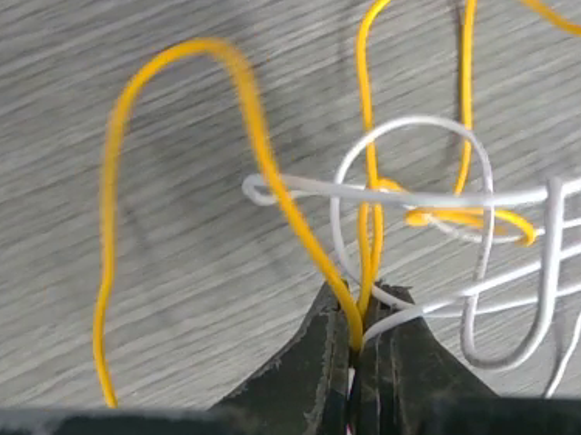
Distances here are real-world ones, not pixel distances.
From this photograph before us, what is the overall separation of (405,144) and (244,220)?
4.4 cm

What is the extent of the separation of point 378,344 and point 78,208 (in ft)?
0.275

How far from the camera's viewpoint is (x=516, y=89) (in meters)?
0.164

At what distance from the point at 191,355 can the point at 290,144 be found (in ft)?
0.210

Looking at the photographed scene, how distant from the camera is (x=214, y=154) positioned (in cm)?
15.7

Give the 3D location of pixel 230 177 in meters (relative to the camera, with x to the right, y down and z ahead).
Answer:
(-0.014, -0.010, 0.160)

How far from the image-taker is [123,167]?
154mm

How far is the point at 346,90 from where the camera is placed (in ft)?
0.509

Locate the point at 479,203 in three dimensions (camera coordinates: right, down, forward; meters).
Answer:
(0.048, -0.004, 0.164)

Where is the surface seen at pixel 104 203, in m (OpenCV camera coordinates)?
(-0.041, -0.003, 0.157)

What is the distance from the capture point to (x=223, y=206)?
0.164 metres

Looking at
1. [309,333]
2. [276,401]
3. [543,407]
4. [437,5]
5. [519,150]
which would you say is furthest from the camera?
[519,150]

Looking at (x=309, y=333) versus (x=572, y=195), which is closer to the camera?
(x=309, y=333)

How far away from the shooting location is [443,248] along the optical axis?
0.183 m

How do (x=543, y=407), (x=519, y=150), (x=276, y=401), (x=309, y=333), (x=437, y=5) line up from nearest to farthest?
(x=543, y=407) < (x=276, y=401) < (x=309, y=333) < (x=437, y=5) < (x=519, y=150)

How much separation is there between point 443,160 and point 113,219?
8.2cm

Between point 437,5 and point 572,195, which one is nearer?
point 437,5

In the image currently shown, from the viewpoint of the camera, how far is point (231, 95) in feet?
0.495

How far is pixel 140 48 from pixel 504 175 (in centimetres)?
9.7

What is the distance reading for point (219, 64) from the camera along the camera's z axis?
147 mm

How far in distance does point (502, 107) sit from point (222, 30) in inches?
2.85

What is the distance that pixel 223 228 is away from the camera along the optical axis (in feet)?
0.546

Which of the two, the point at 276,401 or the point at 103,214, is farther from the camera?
the point at 103,214
